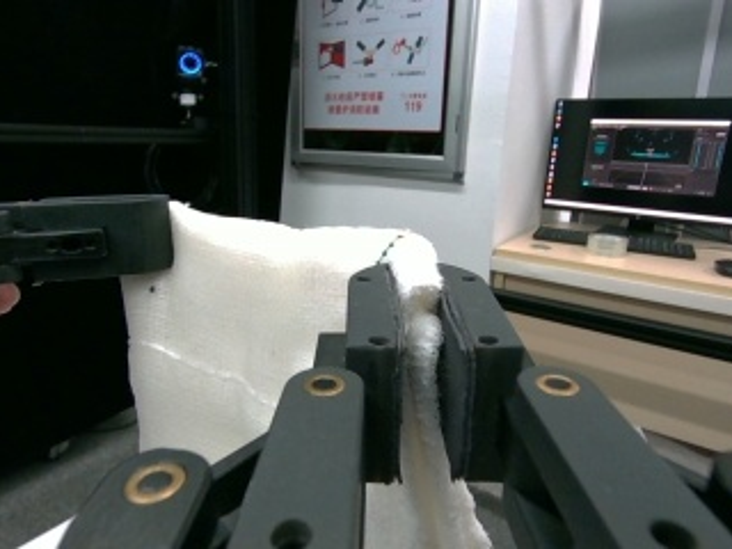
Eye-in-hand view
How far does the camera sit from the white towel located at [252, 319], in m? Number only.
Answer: 0.157
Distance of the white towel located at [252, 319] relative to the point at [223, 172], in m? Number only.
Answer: 1.434
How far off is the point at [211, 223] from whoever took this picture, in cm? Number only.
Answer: 16.7
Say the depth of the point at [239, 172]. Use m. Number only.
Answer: 1.458
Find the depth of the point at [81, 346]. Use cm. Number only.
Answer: 155.1
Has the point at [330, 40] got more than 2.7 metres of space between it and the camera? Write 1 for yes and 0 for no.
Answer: 0
